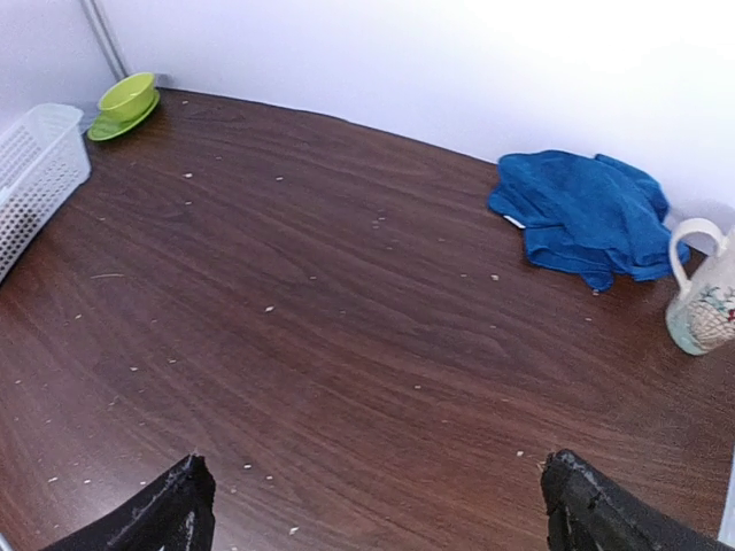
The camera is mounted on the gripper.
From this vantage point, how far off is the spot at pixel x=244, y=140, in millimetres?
513
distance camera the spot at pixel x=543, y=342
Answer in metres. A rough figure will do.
0.34
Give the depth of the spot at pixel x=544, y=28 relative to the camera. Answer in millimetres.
298
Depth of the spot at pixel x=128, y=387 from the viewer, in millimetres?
328
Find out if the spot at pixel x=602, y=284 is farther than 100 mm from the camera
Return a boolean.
true
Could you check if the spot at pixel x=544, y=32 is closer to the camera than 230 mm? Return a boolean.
false
